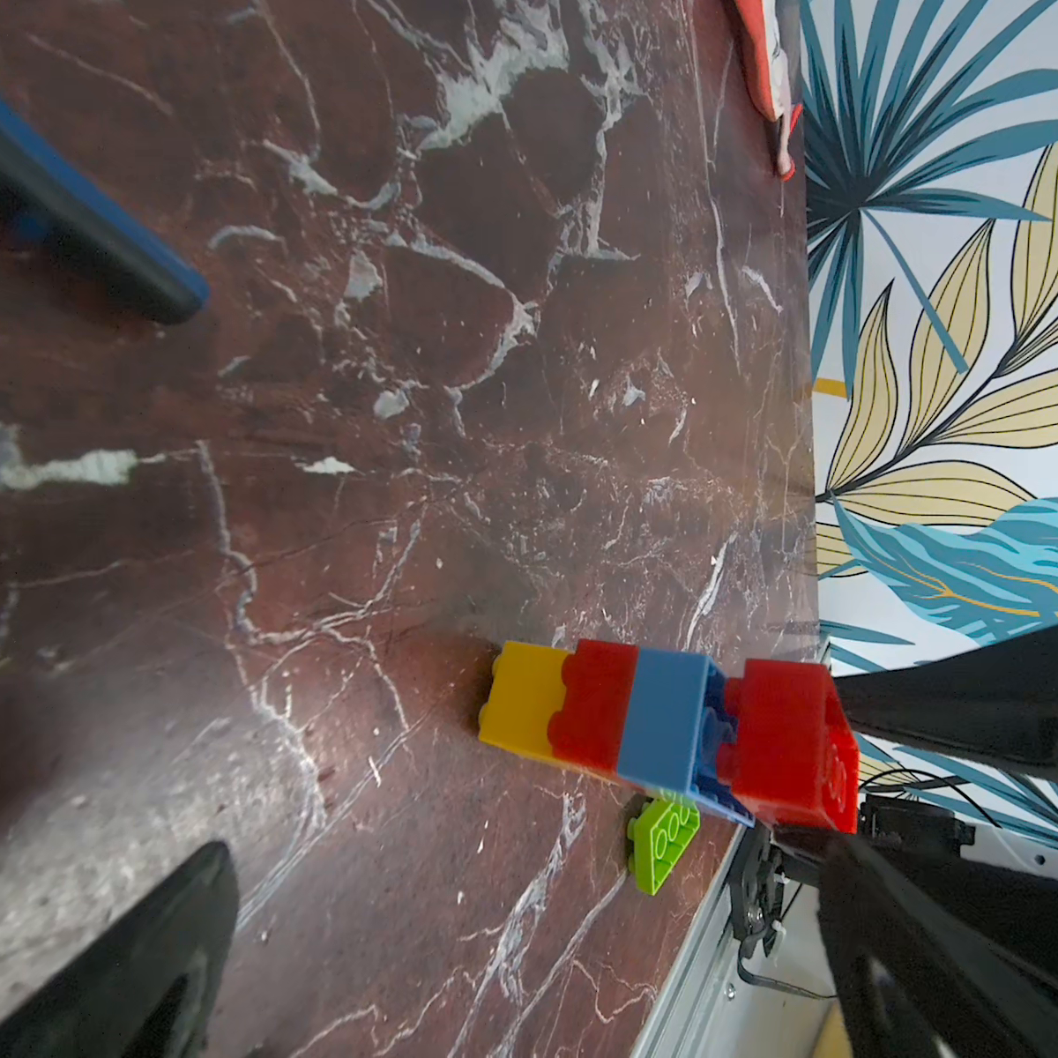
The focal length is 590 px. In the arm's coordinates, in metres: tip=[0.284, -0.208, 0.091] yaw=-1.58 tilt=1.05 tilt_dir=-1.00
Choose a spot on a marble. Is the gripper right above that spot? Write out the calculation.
Marble: at (162, 567)
Going straight down, the gripper lands at: (260, 765)
Offset right in the image ~ -0.022 m
Offset up in the image ~ 0.044 m
Image right, in the arm's axes = (cos(yaw), sin(yaw)) = (cos(-1.58), sin(-1.58)) = (-0.009, -1.000)
Image up, in the arm's axes = (-sin(yaw), cos(yaw)) = (1.000, -0.009)
Move = offset right * image right + offset up * image up = -0.022 * (-0.009, -1.000) + 0.044 * (1.000, -0.009) = (0.044, 0.022) m
Target = tip + move = (0.284, -0.208) + (0.044, 0.022) = (0.328, -0.186) m
Distance to move = sqrt(0.044**2 + 0.022**2) = 0.049 m
Lined up (within 0.02 m)? 0.049 >= 0.02, so no
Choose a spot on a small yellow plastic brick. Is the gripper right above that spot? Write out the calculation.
Small yellow plastic brick: at (526, 696)
Going straight down, the gripper lands at: (260, 765)
Offset right in the image ~ 0.074 m
Offset up in the image ~ 0.004 m
Image right, in the arm's axes = (cos(yaw), sin(yaw)) = (cos(-1.58), sin(-1.58)) = (-0.009, -1.000)
Image up, in the arm's axes = (-sin(yaw), cos(yaw)) = (1.000, -0.009)
Move = offset right * image right + offset up * image up = 0.074 * (-0.009, -1.000) + 0.004 * (1.000, -0.009) = (0.003, -0.074) m
Target = tip + move = (0.284, -0.208) + (0.003, -0.074) = (0.287, -0.282) m
Distance to move = sqrt(0.003**2 + (-0.074)**2) = 0.074 m
Lined up (within 0.02 m)? 0.074 >= 0.02, so no
